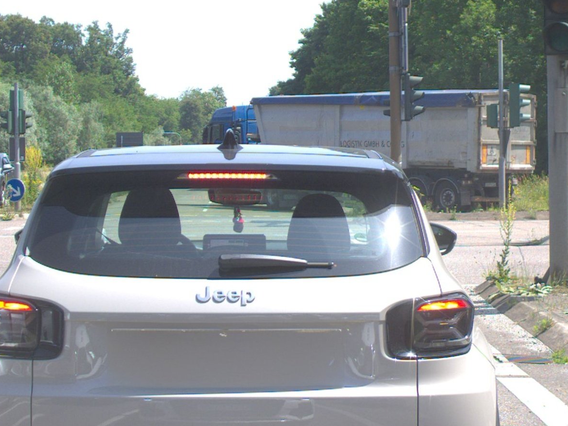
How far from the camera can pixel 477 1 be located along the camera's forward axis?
69736 millimetres

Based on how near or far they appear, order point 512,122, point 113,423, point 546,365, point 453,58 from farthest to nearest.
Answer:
point 453,58 > point 512,122 > point 546,365 > point 113,423

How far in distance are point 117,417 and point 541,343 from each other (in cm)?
900

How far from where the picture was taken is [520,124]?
160 feet

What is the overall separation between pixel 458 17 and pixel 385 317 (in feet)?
218

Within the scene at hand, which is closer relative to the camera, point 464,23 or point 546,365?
point 546,365

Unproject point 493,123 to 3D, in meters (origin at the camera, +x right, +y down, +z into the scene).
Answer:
(6.18, -2.61, 48.60)

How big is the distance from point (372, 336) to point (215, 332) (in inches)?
18.6

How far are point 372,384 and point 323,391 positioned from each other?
148 mm

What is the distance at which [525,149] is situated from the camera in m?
49.0

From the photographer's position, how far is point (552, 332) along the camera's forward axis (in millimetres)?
13715

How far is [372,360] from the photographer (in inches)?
195

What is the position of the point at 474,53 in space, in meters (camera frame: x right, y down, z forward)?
(7.95, -6.61, 68.69)

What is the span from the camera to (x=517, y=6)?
65152 millimetres

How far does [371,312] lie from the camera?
16.4ft

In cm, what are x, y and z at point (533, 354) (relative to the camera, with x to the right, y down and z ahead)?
(194, 109, 1280)

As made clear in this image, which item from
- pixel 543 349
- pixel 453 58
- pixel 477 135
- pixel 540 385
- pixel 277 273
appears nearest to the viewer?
pixel 277 273

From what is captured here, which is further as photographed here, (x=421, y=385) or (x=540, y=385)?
(x=540, y=385)

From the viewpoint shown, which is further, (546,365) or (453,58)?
(453,58)

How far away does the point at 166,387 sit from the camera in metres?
4.94

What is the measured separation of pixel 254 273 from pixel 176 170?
2218 millimetres

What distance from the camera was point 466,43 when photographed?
68114 millimetres

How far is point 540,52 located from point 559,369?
52415mm
